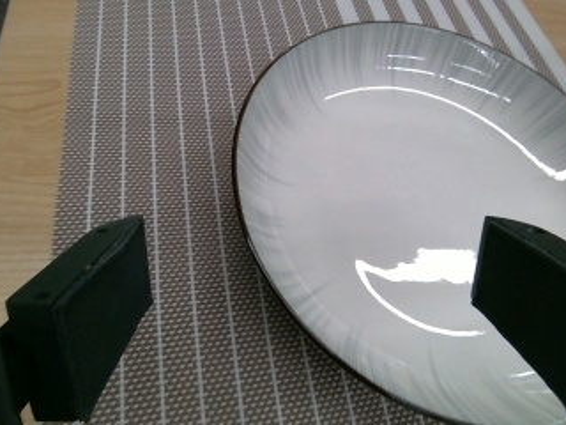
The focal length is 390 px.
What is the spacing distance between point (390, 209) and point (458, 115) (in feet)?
0.243

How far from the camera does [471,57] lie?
19.8cm

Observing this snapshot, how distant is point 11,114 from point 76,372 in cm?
15.1

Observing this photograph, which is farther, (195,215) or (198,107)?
(198,107)

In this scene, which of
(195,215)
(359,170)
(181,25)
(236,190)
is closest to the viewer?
(236,190)

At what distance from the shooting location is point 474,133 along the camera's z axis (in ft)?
0.680

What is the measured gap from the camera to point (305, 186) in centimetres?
16.7

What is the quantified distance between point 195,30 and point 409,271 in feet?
0.545

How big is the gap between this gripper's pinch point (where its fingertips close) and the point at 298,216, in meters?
0.045

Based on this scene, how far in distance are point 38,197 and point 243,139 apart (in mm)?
85

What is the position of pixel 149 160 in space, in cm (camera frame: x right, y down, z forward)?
(-5.8, -2.3, 16.7)

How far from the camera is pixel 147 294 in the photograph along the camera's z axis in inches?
3.47

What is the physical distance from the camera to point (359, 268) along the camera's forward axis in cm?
16.1

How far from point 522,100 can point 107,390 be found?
22.7cm

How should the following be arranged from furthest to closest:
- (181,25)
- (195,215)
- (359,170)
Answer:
(181,25), (359,170), (195,215)

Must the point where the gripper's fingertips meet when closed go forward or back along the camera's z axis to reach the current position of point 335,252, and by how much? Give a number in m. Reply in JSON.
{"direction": "forward", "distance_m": 0.047}

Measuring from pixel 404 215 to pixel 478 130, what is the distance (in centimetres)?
7.3

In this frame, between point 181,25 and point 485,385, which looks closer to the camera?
point 485,385

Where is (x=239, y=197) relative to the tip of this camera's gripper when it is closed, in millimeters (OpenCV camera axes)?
(-23, -13, 16)

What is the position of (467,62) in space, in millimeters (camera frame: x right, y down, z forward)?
(96, -77, 199)

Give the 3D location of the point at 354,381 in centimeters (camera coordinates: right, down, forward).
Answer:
(2.6, 6.2, 14.0)

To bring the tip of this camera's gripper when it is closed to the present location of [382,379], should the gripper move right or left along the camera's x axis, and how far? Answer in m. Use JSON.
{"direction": "right", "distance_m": 0.023}

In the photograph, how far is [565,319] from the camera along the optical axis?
0.216 ft

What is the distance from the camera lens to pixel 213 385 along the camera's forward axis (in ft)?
0.430

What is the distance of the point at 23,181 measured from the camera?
15.2 cm

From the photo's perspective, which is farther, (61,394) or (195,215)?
(195,215)

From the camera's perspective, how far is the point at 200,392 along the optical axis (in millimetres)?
130
